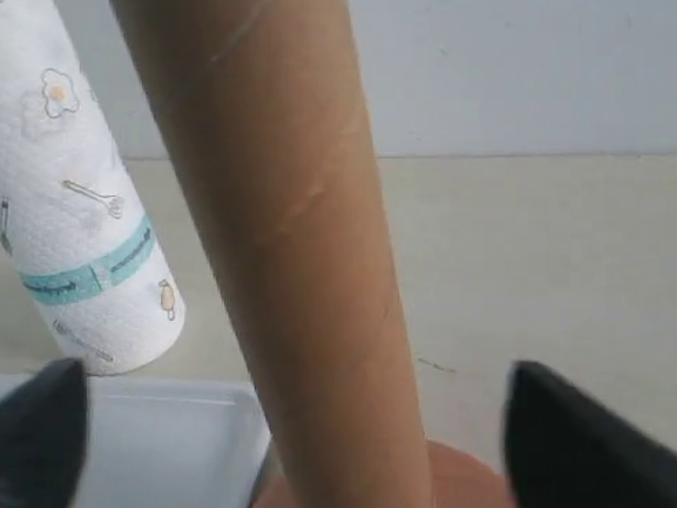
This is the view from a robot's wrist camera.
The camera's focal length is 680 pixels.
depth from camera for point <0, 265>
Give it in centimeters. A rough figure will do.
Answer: It's roughly 55 centimeters from the lens.
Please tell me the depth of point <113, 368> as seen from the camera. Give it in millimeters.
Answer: Point <113, 368> sits about 413 millimeters away.
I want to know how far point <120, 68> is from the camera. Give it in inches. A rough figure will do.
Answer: Close to 24 inches.
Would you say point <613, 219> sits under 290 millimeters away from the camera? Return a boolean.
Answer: False
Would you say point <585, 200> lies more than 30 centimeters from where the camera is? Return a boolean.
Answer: True
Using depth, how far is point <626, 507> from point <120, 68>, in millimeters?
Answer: 602 millimeters or so.
